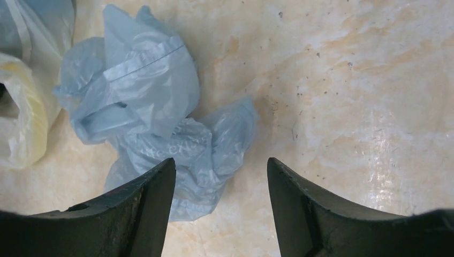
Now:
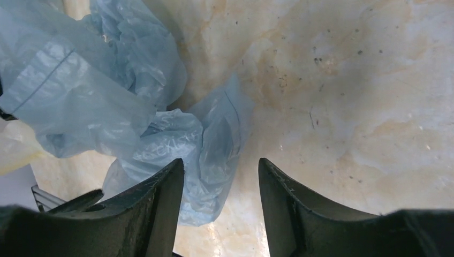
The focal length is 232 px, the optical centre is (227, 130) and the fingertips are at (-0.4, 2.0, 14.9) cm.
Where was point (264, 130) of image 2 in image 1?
[257, 141]
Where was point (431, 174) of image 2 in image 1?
[365, 170]
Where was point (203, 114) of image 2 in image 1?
[211, 124]
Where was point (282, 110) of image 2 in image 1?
[272, 126]
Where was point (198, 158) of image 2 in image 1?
[211, 154]
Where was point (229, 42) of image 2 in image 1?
[236, 75]
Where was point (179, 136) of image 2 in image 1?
[191, 139]
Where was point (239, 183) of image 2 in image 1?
[229, 185]
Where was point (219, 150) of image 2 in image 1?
[238, 143]
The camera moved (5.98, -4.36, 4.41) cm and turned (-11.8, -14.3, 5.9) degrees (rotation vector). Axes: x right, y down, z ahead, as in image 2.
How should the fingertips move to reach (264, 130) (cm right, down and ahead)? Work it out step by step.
Same point in image 1: (257, 141)
Lens distortion: small
Corrected for the turn = (257, 141) rotated by (11.8, 14.3, -5.9) degrees = (319, 85)
Shift in x = 319 - 264 = 55 px
Pixels from centre = 319 - 227 = 92 px
Depth = (focal length * move right - pixels from centre * move ahead) / shift = (232 * 5.98 - 92 * 4.41) / 55 = (1387.36 - 405.72) / 55 = 981.64 / 55 = 17.8 cm
Right of the camera = (x - centre x) * depth / focal length = (264 - 227) * 17.8 / 232 = 2.8 cm
Down from the camera = (y - centre y) * depth / focal length = (130 - 130) * 17.8 / 232 = 0.0 cm
From the fingertips = (right, down, depth) - fingertips = (2.8, 0.0, 17.8) - (-0.4, 2.0, 14.9) = (3.2, -2.0, 2.9) cm
Would closing now pinch that exact spot? no
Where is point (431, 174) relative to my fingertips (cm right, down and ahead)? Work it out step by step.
Same point in image 1: (365, 170)
Lens distortion: small
Corrected for the turn = (365, 170) rotated by (11.8, 14.3, -5.9) degrees = (459, 104)
Shift in y = 104 - 174 = -70 px
Pixels from centre = 104 - 130 = -26 px
Depth = (focal length * move down - pixels from centre * move ahead) / shift = (232 * (-4.36) - (-26) * 4.41) / (-70) = (-1011.52 - (-114.66)) / (-70) = -896.86 / (-70) = 12.8 cm
Right of the camera ≈ 11.5 cm
Down from the camera ≈ 2.5 cm
From the fingertips = (right, down, depth) - fingertips = (11.5, 2.5, 12.8) - (-0.4, 2.0, 14.9) = (11.9, 0.5, -2.1) cm
Would closing now pinch that exact spot? no
